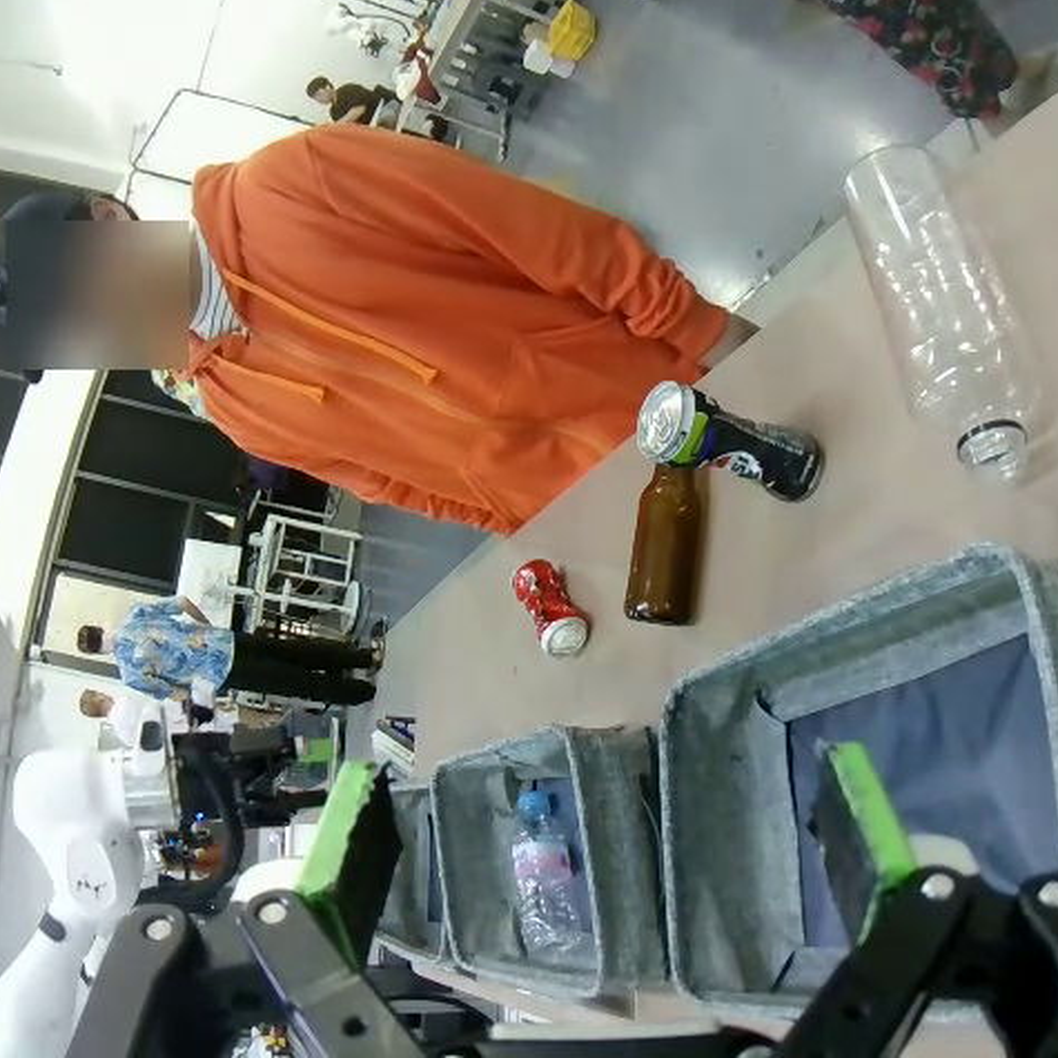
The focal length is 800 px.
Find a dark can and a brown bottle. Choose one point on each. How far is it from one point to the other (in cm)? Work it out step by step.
Dark can: pixel (684, 428), depth ~ 51.8 cm
Brown bottle: pixel (669, 506), depth ~ 67.5 cm
Gap in the image plane ~ 4.4 cm
Depth gap = 67.5 - 51.8 = 15.7 cm
Straight-line distance = sqrt(gap in the image plane**2 + depth gap**2) = sqrt(4.4**2 + 15.7**2) = 16.3 cm
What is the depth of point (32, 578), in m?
4.946
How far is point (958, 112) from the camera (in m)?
1.235
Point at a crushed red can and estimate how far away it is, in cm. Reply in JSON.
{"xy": [560, 624], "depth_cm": 81.3}
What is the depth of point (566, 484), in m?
1.012
